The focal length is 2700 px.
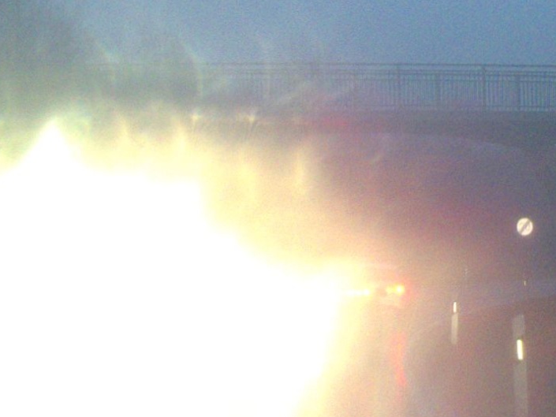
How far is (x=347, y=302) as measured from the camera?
37.4 metres

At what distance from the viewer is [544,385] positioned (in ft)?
85.2

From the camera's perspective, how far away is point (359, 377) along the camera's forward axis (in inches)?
1471

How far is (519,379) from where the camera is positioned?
25899 mm

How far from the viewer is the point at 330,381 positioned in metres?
37.3

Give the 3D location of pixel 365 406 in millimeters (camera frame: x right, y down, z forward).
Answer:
(1216, 2723, 37322)

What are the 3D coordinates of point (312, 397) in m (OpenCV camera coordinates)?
(0.48, 2.62, 37.55)

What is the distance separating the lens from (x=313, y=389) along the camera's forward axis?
37423mm

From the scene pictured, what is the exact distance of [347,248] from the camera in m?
37.5

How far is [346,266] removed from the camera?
3745 centimetres

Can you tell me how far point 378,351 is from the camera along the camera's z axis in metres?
37.4
